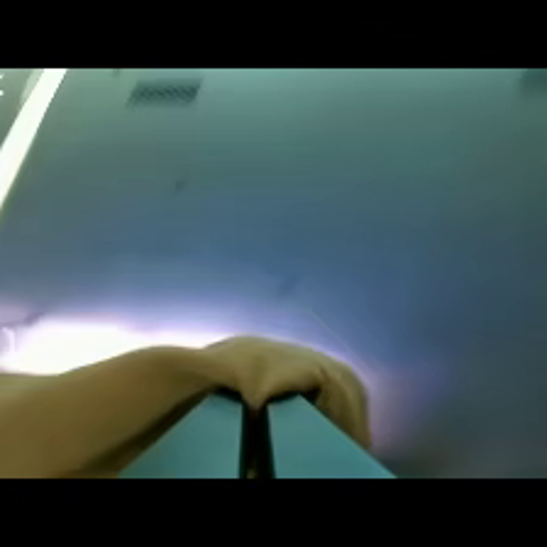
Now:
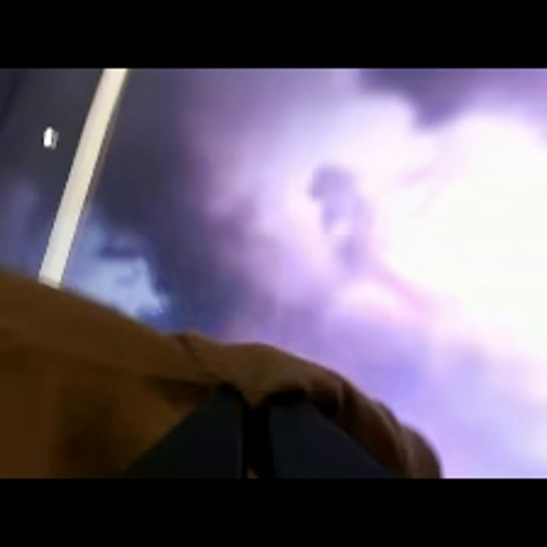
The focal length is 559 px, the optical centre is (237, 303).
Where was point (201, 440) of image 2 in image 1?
on the gripper
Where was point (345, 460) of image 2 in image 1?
on the gripper
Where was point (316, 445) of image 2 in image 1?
on the gripper
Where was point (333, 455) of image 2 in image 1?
on the gripper
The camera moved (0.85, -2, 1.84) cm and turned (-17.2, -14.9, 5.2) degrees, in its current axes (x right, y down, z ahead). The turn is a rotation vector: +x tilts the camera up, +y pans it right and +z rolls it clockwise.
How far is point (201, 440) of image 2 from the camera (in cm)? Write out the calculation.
Same point in image 1: it moves with the camera, so can't triangulate
Estimated depth ≈ 11.6 cm
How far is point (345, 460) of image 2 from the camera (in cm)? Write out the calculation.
Same point in image 1: it moves with the camera, so can't triangulate
Estimated depth ≈ 10.8 cm
